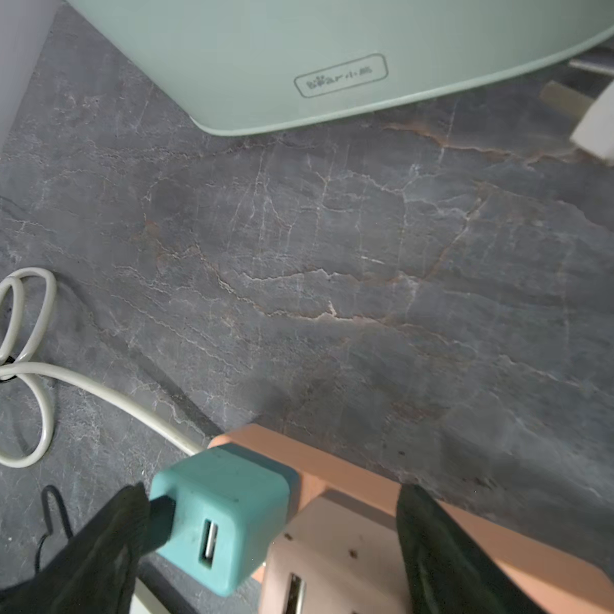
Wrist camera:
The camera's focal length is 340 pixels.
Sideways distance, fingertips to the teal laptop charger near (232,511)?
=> Left: 1.3 cm
